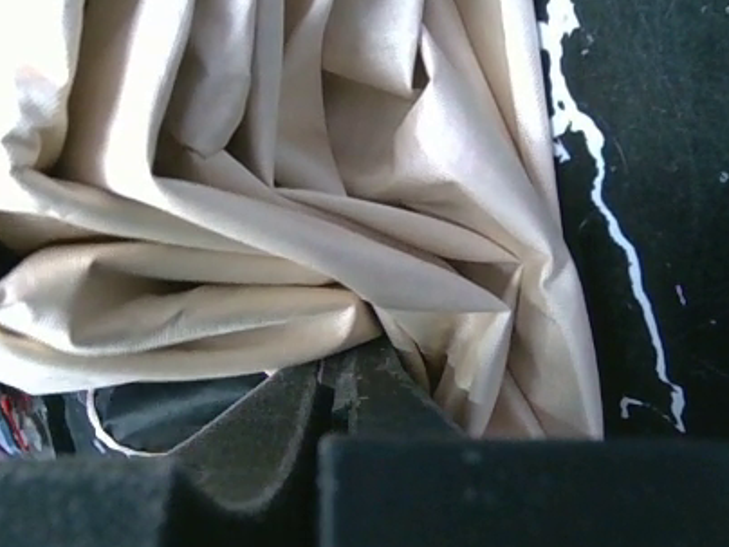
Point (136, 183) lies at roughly 0.107 metres from the camera.
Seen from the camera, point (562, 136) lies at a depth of 0.105 metres.
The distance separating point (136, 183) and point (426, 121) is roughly 0.040 metres.
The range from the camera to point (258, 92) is 0.109 metres.
